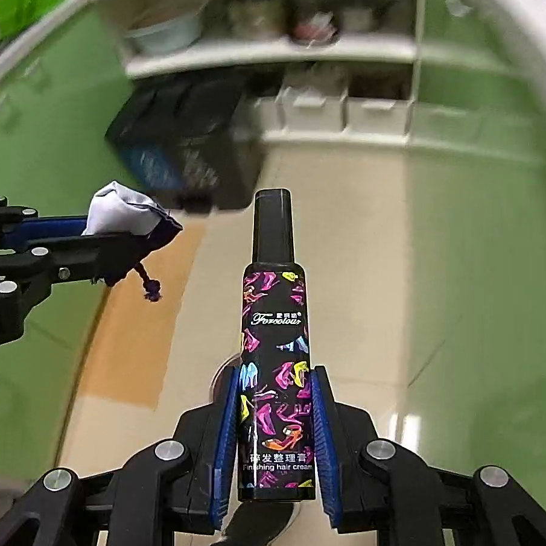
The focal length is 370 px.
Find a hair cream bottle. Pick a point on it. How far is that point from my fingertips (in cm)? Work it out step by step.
Where the fingertips would meet: at (277, 391), depth ~ 12.9 cm
Hair cream bottle: at (275, 338), depth ~ 11.8 cm
Ahead = object depth - fingertip depth = 11.8 - 12.9 = -1.1 cm
Right of the fingertips ~ -0.1 cm
Down from the fingertips ~ -2.1 cm
Total distance = sqrt(ahead**2 + right**2 + down**2) = sqrt((-1.1)**2 + (-0.1)**2 + (-2.1)**2) = 2.4 cm
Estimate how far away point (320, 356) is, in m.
0.929
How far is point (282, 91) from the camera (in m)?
1.097
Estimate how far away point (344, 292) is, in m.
0.997
